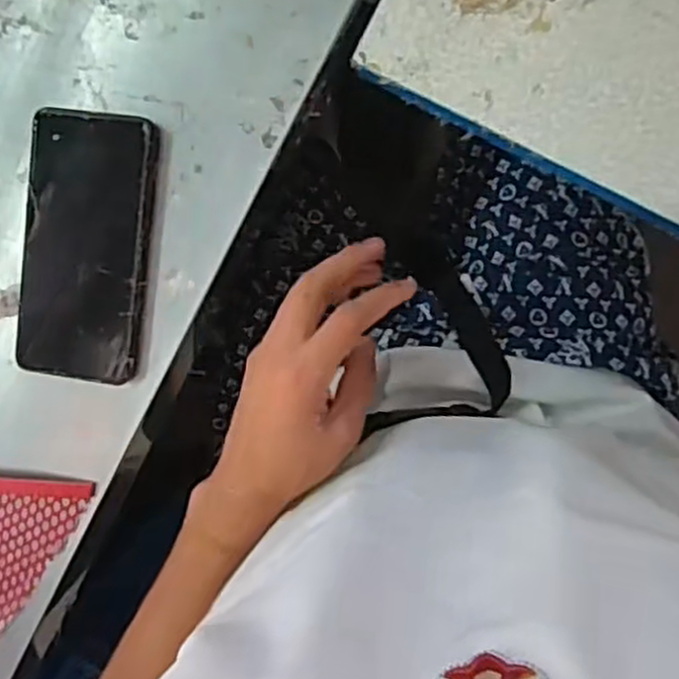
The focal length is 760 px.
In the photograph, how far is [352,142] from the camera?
3.752 ft

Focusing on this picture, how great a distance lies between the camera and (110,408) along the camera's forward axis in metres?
0.47

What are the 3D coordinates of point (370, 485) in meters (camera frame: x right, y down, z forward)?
(0.015, 0.074, 0.389)

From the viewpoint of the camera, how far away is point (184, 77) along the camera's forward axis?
0.45 meters

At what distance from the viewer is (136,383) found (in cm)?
47.1

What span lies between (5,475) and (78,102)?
247 mm

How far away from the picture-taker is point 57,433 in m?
0.48

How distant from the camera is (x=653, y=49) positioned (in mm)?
429

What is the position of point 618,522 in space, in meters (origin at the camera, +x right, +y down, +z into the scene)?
(0.107, 0.071, 0.302)

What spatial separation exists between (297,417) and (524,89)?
0.747ft

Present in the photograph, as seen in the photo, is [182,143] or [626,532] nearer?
[626,532]

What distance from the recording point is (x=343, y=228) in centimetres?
65.8

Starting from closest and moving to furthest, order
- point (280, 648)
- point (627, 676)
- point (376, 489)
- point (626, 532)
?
1. point (627, 676)
2. point (280, 648)
3. point (626, 532)
4. point (376, 489)

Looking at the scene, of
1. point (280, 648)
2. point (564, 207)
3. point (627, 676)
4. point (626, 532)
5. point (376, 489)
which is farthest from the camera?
point (564, 207)

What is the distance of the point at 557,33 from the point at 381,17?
0.10 metres

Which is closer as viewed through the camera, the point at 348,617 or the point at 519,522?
the point at 348,617

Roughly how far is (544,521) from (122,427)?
0.28 meters

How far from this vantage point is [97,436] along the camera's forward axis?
1.553 ft

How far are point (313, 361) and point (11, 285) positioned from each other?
0.22m

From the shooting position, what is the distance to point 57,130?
1.491 feet

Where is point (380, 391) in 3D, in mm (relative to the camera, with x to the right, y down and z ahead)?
(28, 38, 558)

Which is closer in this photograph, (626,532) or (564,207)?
(626,532)

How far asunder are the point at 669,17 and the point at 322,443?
0.992ft
